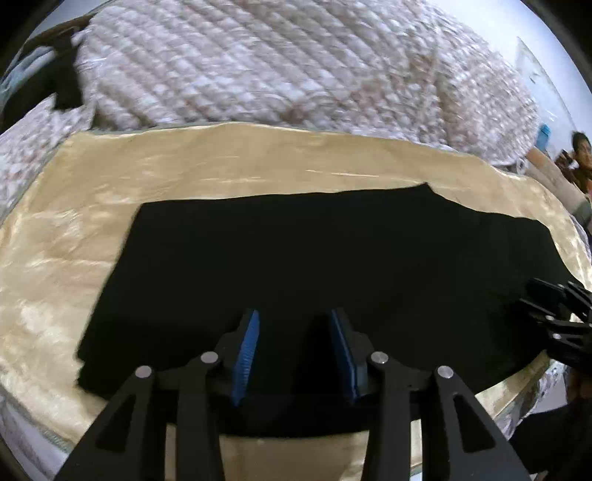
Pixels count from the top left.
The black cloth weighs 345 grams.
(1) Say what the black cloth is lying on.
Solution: A shiny beige cloth
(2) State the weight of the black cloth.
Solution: The black cloth weighs 345 grams.
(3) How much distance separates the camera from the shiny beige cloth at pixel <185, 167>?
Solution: 25.2 cm
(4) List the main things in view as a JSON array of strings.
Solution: ["black cloth", "shiny beige cloth", "quilted blanket", "gripper fingers", "person"]
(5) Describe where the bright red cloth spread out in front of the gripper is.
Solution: The cloth there is black, not red.
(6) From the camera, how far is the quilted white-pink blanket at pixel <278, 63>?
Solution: 32.5 cm
